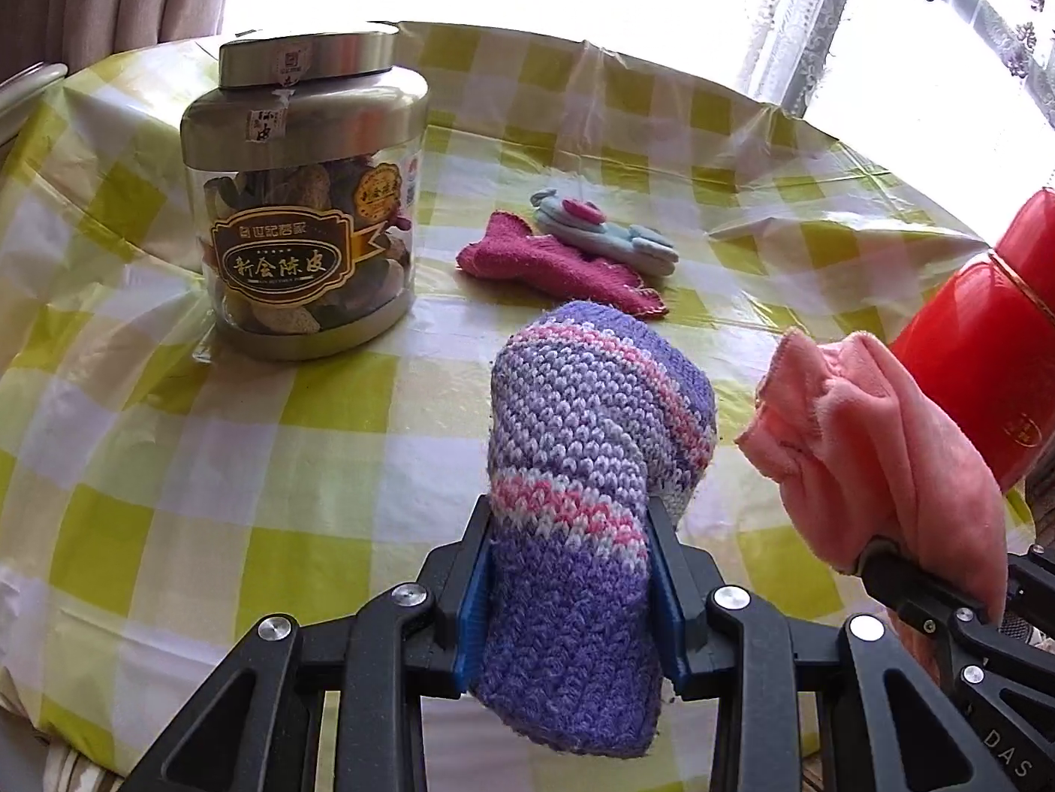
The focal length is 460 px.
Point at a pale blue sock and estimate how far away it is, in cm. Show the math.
Pixel: (604, 234)
Edges: (533, 205), (676, 264)
Size in the image = sqrt((676 - 533)**2 + (264 - 205)**2) = 155 px
Actual size ~ 12.3 cm
Distance from the camera = focal length * actual size / size in the image = 460 * 12.3 / 155 = 36.5 cm
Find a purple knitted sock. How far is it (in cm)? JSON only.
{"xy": [590, 468], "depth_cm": 10.0}
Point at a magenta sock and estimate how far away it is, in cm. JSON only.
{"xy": [553, 262], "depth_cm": 30.0}
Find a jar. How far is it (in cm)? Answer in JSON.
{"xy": [305, 198], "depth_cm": 16.6}
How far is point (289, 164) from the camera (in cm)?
15.0
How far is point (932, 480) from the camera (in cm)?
10.3
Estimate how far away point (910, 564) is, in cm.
11.6
